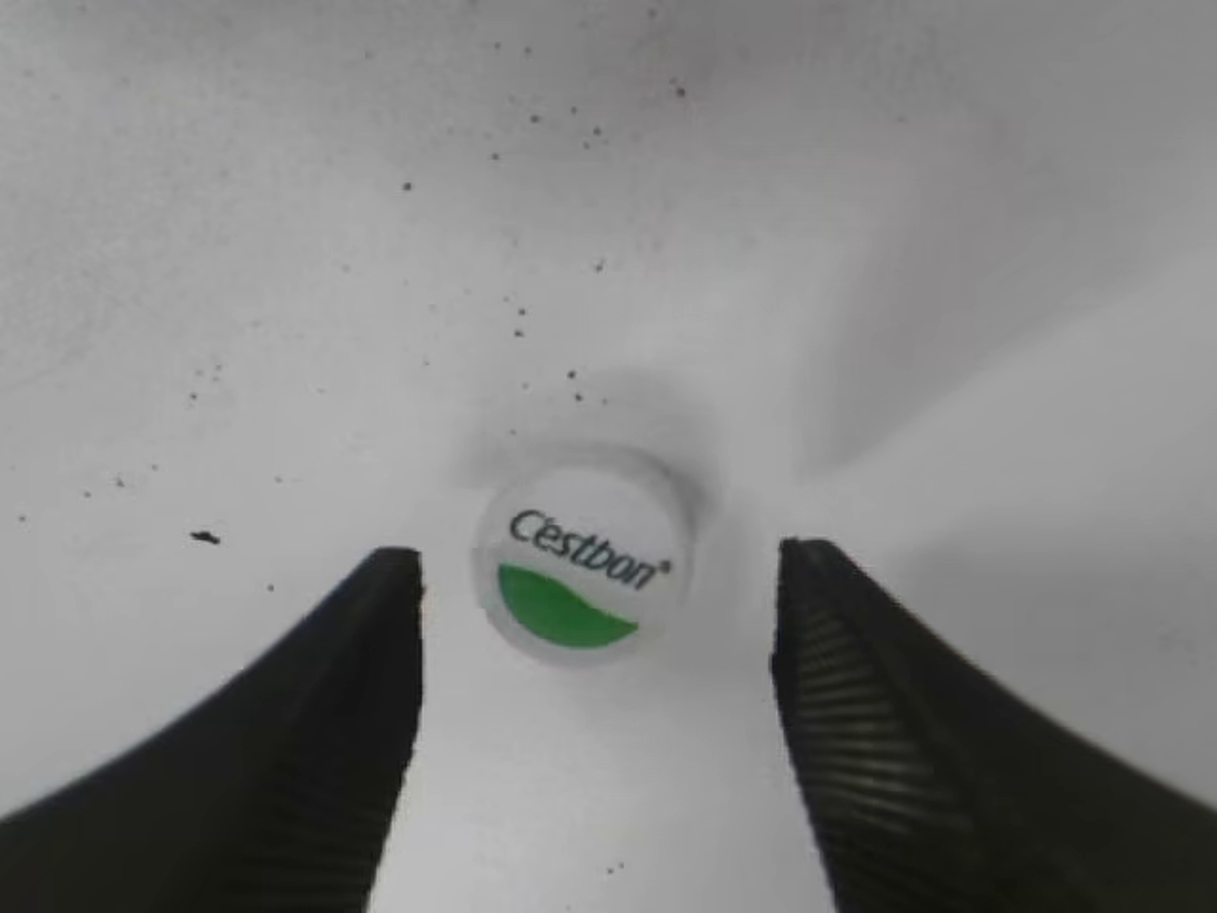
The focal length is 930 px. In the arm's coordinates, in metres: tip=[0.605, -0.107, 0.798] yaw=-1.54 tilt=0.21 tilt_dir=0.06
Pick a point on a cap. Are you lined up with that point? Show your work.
Cap: at (580, 552)
Spot straight below the gripper: (602, 587)
Offset right in the image ≈ -0.003 m
Offset up in the image ≈ 0.005 m
Image right, in the arm's axes = (cos(yaw), sin(yaw)) = (cos(-1.54), sin(-1.54)) = (0.031, -1.000)
Image up, in the arm's axes = (-sin(yaw), cos(yaw)) = (1.000, 0.031)
Move = offset right × image right + offset up × image up = -0.003 × (0.031, -1.000) + 0.005 × (1.000, 0.031) = (0.005, 0.003) m
New position = tip + move = (0.605, -0.107) + (0.005, 0.003) = (0.610, -0.104) m
Distance to move = √(0.005² + 0.003²) = 0.006 m
Lined up (within 0.02 m)? 0.006 < 0.02, so yes
